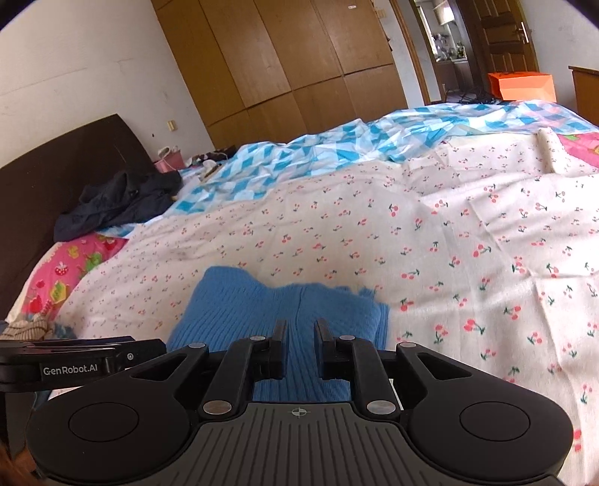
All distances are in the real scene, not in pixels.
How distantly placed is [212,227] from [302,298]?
1.356 feet

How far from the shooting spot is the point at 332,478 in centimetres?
3.7

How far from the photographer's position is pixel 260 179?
0.750 meters

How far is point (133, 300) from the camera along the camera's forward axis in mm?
419

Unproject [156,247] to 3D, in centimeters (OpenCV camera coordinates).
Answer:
(-33.8, -2.6, 59.5)

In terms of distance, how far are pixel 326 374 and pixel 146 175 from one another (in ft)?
3.972

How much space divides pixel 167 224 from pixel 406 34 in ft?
8.477

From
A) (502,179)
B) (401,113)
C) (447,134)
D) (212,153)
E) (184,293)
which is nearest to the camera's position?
(502,179)

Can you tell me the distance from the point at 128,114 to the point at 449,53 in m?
5.541

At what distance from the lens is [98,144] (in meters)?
1.065

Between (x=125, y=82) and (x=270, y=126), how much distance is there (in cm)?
121.2

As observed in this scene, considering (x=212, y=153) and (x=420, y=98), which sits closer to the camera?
(x=212, y=153)

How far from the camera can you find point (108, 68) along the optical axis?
115.1 cm

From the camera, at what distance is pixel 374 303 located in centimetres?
21.9

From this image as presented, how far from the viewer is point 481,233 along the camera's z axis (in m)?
0.260

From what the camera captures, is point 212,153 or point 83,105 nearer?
point 83,105

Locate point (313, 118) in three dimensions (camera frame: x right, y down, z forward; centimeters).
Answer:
(10.3, -110.5, 200.8)

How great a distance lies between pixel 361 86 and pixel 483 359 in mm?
2169

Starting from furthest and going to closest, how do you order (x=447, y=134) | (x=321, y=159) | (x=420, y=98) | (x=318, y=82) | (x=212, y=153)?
1. (x=420, y=98)
2. (x=318, y=82)
3. (x=212, y=153)
4. (x=321, y=159)
5. (x=447, y=134)

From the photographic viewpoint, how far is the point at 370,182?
389 millimetres

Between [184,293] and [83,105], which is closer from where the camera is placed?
[184,293]

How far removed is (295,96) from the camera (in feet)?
6.307

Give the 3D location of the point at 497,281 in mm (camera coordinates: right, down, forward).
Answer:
(163, 19, 190)
